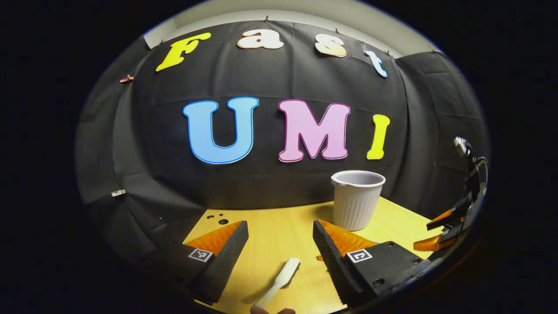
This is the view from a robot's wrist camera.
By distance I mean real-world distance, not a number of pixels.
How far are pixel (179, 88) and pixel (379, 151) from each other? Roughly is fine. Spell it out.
Forty-five inches
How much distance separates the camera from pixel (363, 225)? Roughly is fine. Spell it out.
Eighteen inches
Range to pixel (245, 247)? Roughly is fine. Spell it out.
Sixteen inches
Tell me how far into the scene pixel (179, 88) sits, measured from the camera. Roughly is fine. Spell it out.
Seventeen inches
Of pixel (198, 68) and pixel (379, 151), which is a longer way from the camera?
Pixel (379, 151)
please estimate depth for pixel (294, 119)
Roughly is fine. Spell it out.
Twenty-two inches
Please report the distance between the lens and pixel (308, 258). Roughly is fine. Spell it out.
Fourteen inches
